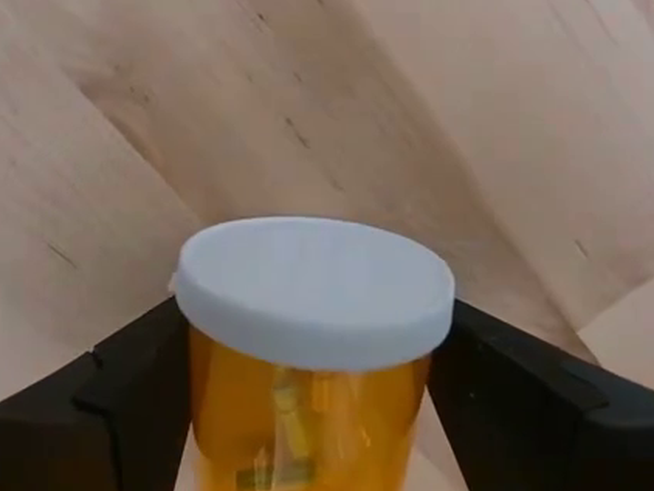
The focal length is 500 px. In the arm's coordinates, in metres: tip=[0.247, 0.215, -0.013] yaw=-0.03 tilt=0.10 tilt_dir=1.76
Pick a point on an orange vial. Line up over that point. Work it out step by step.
Orange vial: pixel (304, 397)
Going straight down, the gripper lands at: (315, 302)
Offset right in the picture: about -0.004 m
Offset up in the picture: about 0.001 m
Picture right, in the arm's axes = (cos(yaw), sin(yaw)) = (cos(-0.03), sin(-0.03)) = (1.000, -0.030)
Picture up, in the arm's axes = (-sin(yaw), cos(yaw)) = (0.030, 1.000)
Move = offset right * picture right + offset up * picture up = -0.004 * (1.000, -0.030) + 0.001 * (0.030, 1.000) = (-0.004, 0.001) m
Target = tip + move = (0.247, 0.215) + (-0.004, 0.001) = (0.243, 0.216) m
Length of the move = sqrt((-0.004)^2 + 0.001^2) = 0.004 m
Already lined up (within 0.02 m)? 0.004 < 0.02, so yes
